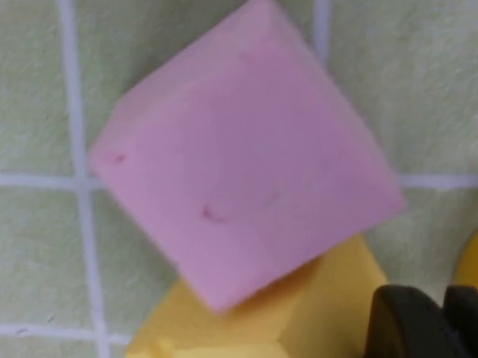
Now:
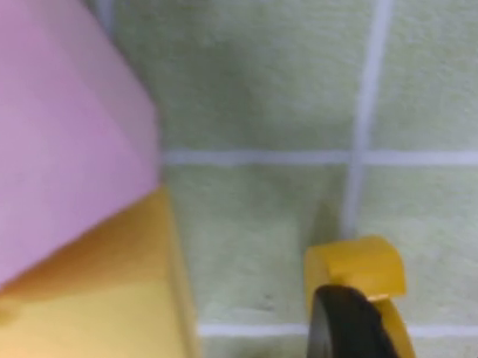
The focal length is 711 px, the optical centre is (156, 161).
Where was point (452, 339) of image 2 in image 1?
out of view
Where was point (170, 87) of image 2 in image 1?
[383, 112]
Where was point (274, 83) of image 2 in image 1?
out of view
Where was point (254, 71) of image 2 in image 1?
[470, 96]
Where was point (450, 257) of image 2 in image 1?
out of view
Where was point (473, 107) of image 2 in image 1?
out of view
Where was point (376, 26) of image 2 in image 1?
out of view
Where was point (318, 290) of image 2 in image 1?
on the gripper
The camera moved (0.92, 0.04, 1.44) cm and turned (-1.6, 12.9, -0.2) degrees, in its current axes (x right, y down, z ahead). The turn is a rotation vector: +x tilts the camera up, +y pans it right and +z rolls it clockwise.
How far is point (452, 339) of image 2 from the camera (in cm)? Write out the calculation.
Match in image 1: out of view, so can't triangulate
Depth by eye ≈ 15.2 cm
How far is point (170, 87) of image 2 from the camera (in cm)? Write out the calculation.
Match in image 1: (383, 112)
Lens distortion: small
Without the rotation = (383, 112) rotated by (1.6, -12.9, 0.2) degrees = (216, 95)
Shift in x = 216 - 170 = 46 px
Pixels from centre = 216 - 156 = 60 px
Depth = (focal length * move right - pixels from centre * move ahead) / shift = (711 * 0.92 - 60 * 1.44) / 46 = (654.12 - 86.4) / 46 = 567.72 / 46 = 12.3 cm
